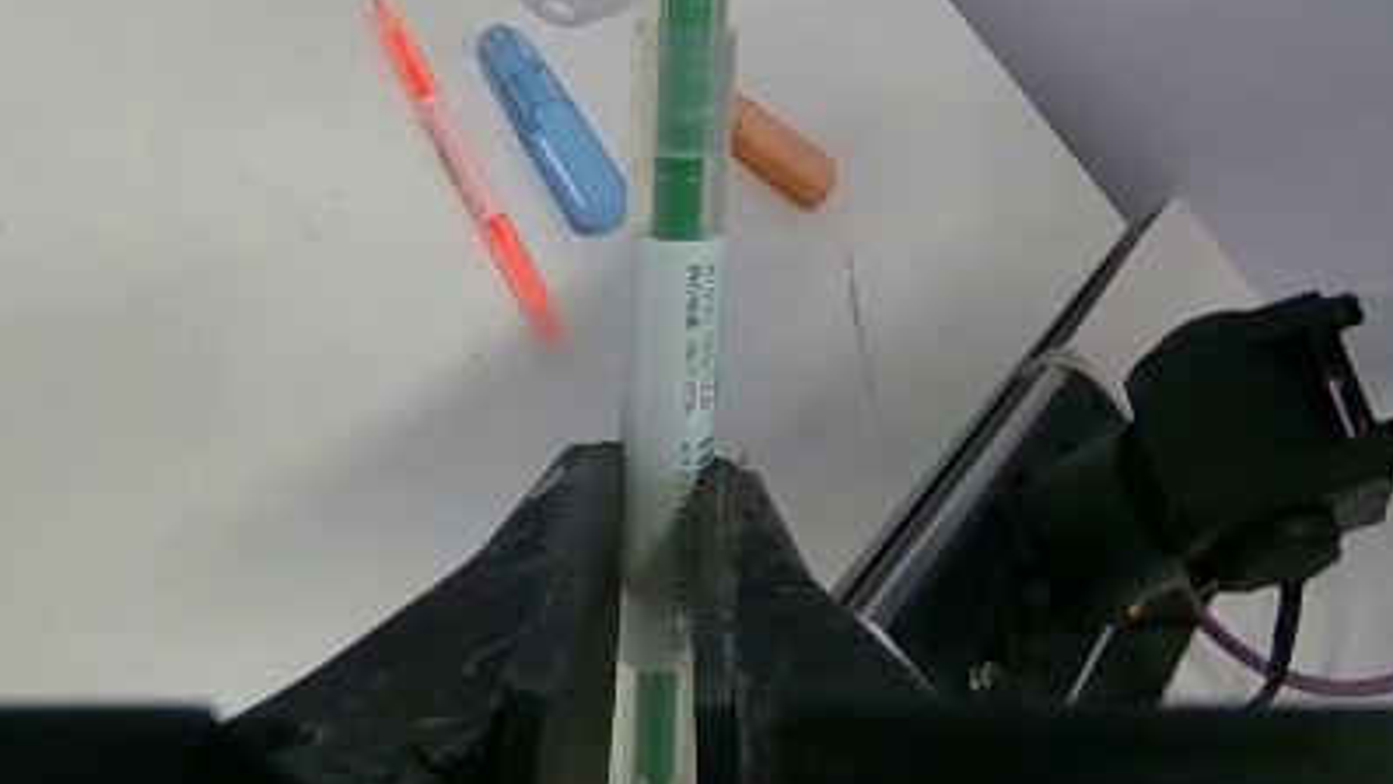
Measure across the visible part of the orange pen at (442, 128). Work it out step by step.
True size ≈ 13.4 cm
Opposite edges: (375, 2), (552, 336)
Apparent size = √((552 − 375)² + (336 − 2)²) = 378 px
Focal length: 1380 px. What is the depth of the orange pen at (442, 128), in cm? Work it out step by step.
Distance = focal length × true size ÷ apparent size = 1380 × 13.4 ÷ 378 = 48.9 cm
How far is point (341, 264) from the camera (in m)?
0.420
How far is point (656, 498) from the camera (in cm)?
13.7
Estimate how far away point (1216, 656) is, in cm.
59.1
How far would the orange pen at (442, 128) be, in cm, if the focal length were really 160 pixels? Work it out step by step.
Distance = focal length × true size ÷ apparent size = 160 × 13.4 ÷ 378 = 5.7 cm
